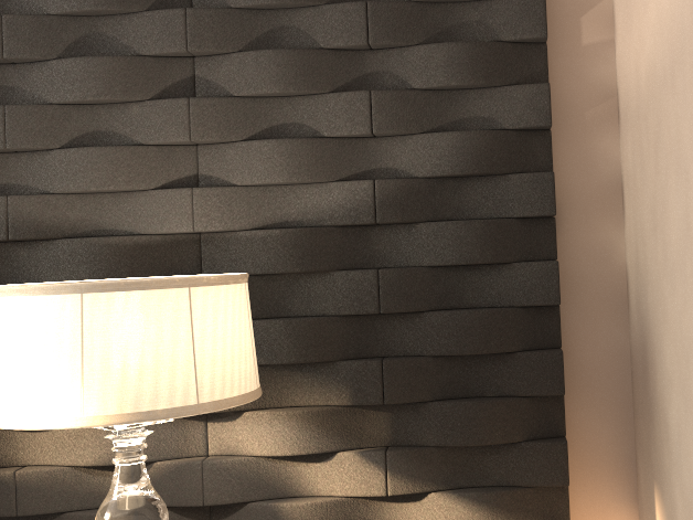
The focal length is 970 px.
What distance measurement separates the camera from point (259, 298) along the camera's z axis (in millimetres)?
2239

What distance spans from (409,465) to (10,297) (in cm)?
91

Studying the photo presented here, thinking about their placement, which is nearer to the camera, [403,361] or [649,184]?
[649,184]

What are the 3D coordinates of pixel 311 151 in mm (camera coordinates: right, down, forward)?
(-74, -240, 2199)

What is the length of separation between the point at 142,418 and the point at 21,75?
104 centimetres

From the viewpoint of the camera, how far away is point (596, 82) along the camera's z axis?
7.16 ft

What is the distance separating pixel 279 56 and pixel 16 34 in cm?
58

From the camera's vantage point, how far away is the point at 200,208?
223cm

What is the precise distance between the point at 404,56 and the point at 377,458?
89 cm

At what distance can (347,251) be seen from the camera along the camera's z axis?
7.25 feet

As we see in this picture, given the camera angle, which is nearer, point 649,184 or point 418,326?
point 649,184

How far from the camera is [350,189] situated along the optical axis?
219 centimetres

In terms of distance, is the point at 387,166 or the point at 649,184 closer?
the point at 649,184

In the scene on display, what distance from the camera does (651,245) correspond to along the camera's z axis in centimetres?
173

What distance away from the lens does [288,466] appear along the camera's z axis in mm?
2242

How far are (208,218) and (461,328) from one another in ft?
2.00

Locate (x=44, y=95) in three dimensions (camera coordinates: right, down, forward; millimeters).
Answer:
(-658, -368, 2310)

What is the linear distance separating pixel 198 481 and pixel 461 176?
34.7 inches

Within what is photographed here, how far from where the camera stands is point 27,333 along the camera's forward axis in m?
1.68

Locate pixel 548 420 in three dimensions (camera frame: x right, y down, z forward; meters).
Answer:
(0.45, 0.36, 2.15)

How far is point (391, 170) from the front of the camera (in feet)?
7.23
